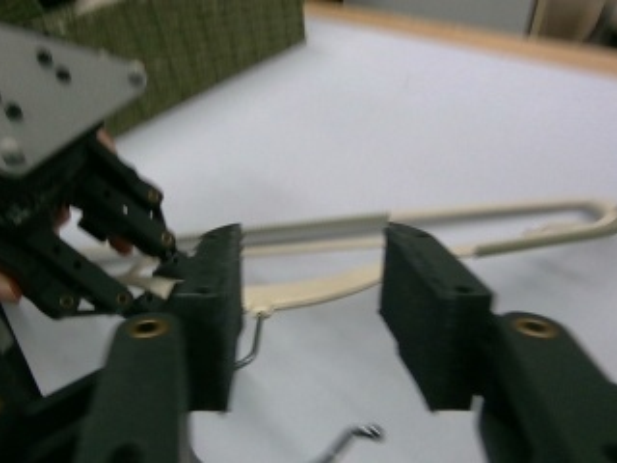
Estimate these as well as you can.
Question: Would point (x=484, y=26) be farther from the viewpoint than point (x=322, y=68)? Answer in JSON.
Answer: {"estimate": true}

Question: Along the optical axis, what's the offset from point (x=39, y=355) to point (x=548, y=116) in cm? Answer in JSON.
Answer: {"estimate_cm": 11.5}

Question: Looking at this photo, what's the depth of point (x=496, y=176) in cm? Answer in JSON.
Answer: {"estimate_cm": 31.0}

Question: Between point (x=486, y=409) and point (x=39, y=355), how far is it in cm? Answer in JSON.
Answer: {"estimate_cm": 25.8}

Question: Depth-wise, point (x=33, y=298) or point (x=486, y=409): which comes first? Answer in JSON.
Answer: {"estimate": "point (x=486, y=409)"}

